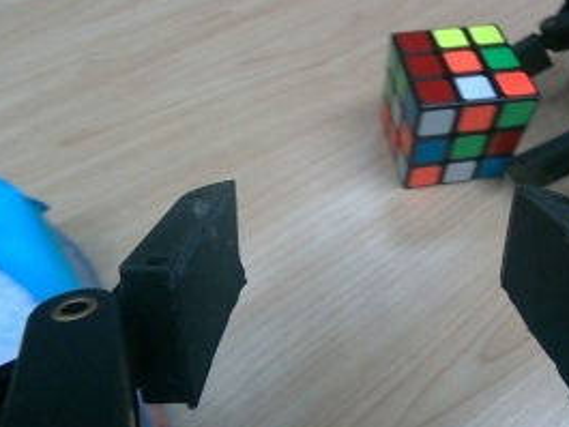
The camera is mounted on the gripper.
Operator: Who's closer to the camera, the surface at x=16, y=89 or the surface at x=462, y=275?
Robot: The surface at x=462, y=275
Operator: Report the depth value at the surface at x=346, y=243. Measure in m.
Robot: 0.222 meters
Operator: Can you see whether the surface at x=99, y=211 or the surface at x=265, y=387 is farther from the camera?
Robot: The surface at x=99, y=211
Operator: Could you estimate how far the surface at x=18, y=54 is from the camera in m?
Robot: 0.325 meters
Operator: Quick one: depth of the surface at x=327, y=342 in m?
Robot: 0.196 meters
